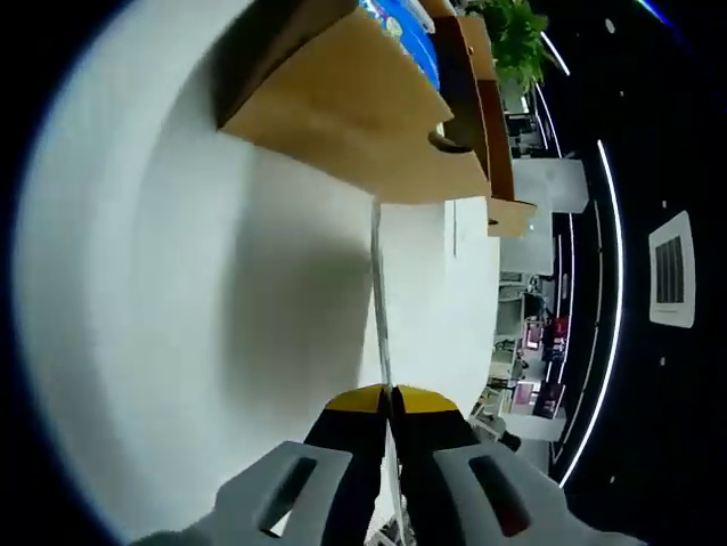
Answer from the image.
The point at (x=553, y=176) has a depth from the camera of 3581 mm.
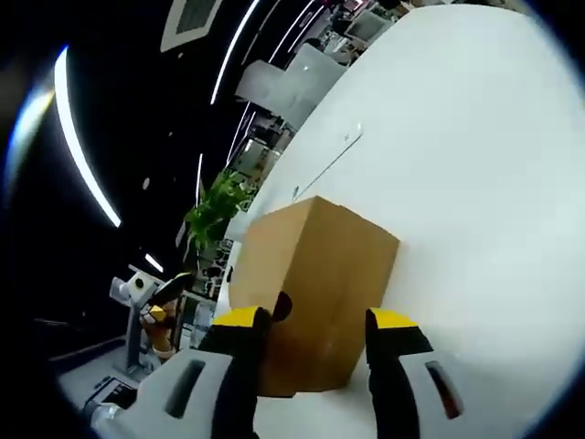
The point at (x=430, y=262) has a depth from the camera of 125 mm.
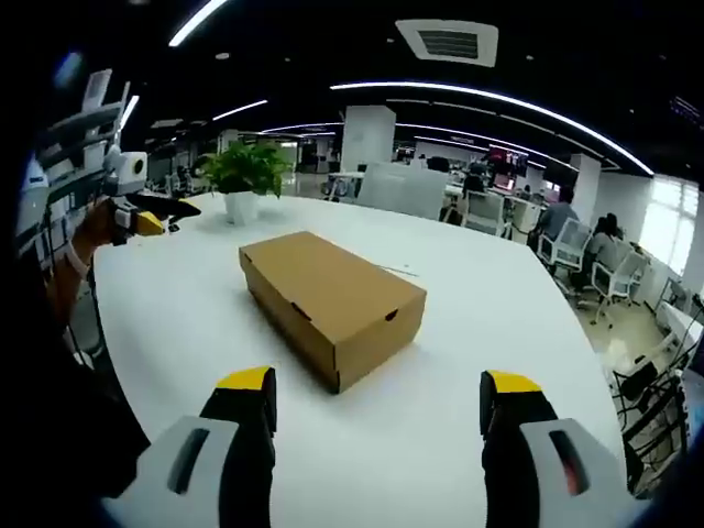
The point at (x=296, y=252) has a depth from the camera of 384 mm.
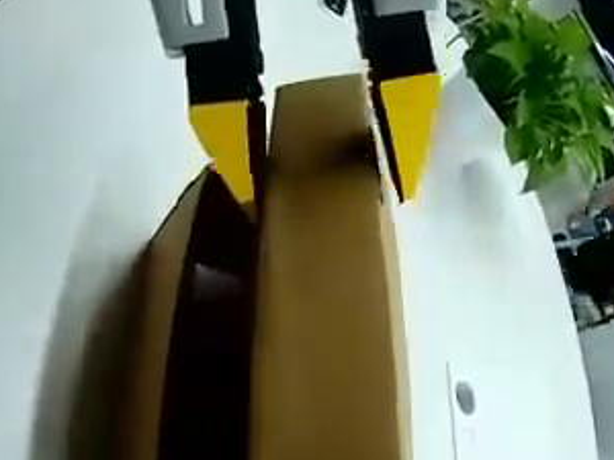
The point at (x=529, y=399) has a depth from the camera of 554 mm.
